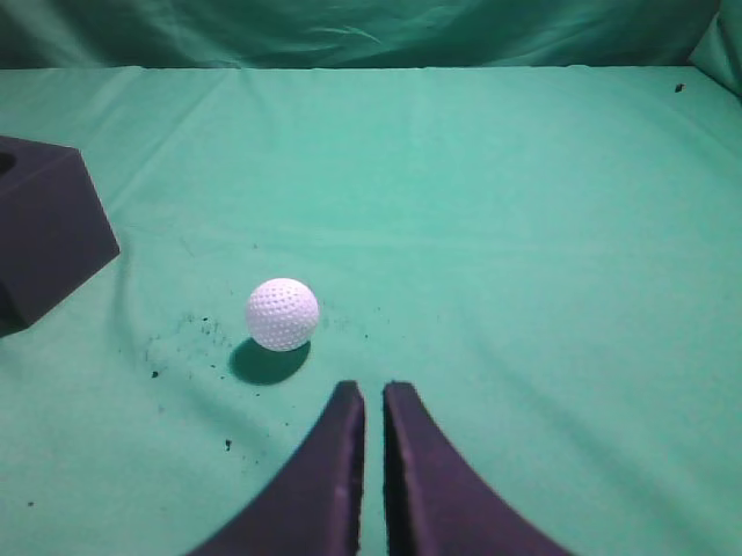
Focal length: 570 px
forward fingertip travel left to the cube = 219 millimeters.
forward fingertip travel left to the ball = 153 millimeters.
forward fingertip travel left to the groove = 242 millimeters.
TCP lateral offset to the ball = 40 millimeters left.
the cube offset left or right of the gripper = 186 millimeters left.
